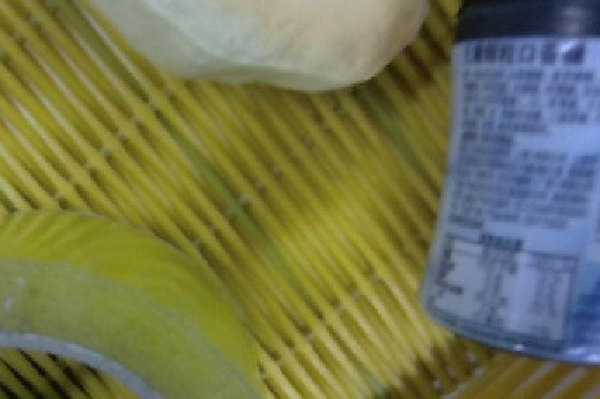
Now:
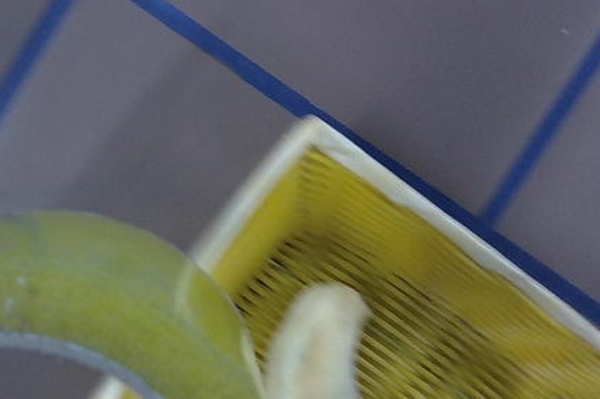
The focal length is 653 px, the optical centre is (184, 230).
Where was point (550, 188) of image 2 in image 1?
out of view
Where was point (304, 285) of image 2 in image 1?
out of view
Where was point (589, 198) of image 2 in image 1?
out of view
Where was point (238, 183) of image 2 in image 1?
out of view
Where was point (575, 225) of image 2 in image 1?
out of view
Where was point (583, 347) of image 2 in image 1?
out of view
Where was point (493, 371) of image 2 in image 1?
out of view
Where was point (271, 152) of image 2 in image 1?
out of view
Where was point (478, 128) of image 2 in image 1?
out of view
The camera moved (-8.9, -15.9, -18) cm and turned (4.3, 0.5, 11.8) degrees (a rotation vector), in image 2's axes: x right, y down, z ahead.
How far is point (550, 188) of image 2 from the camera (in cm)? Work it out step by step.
In image 1: out of view, so can't triangulate
Depth by eye ≈ 33.4 cm
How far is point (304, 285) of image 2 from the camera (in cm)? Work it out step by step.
In image 1: out of view, so can't triangulate
Depth by eye ≈ 32.9 cm
